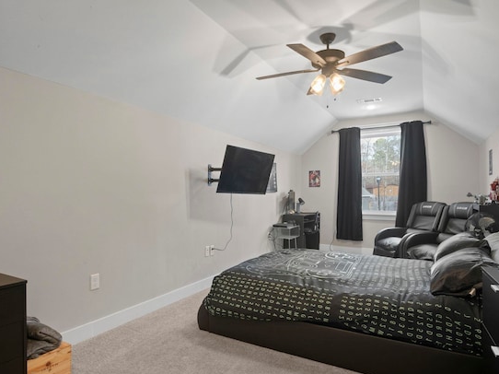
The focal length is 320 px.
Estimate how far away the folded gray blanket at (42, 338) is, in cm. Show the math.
Edges: (31, 316), (31, 359)
Actual size ≈ 25.7 cm
Apparent size = 359 - 316 = 43 px
Depth = focal length × actual size / apparent size = 320 × 25.7 / 43 = 191.3 cm
